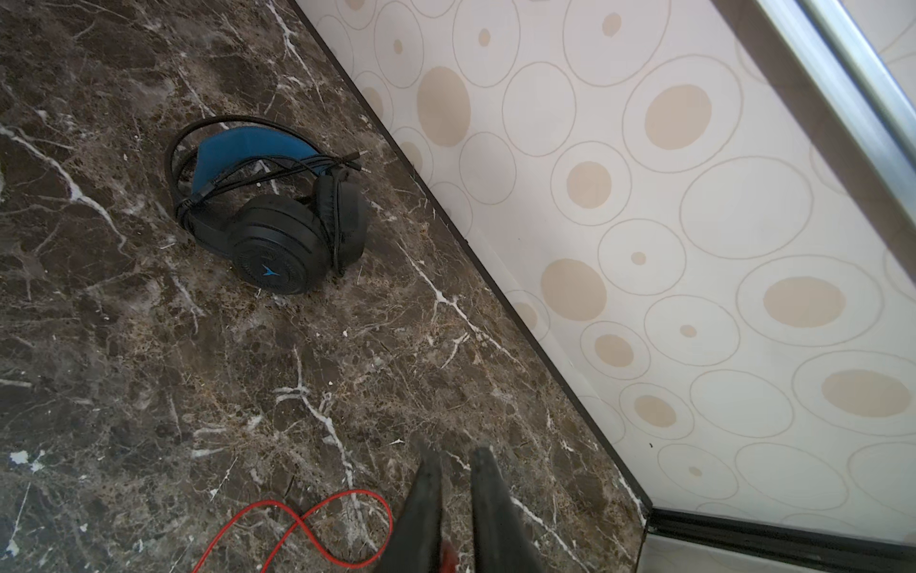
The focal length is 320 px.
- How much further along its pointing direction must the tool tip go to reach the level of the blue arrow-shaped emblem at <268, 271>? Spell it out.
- twenty-three centimetres
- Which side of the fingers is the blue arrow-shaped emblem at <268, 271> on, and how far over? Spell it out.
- left: nineteen centimetres
